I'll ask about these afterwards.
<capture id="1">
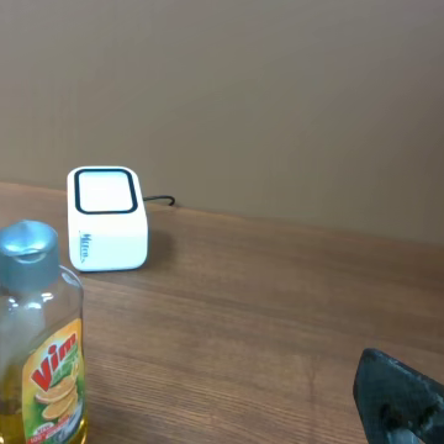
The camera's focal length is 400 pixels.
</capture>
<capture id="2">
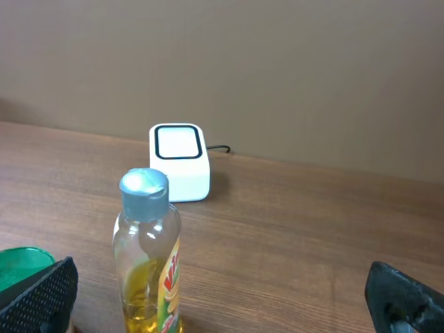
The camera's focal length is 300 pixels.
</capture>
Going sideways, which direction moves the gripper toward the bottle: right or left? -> Left.
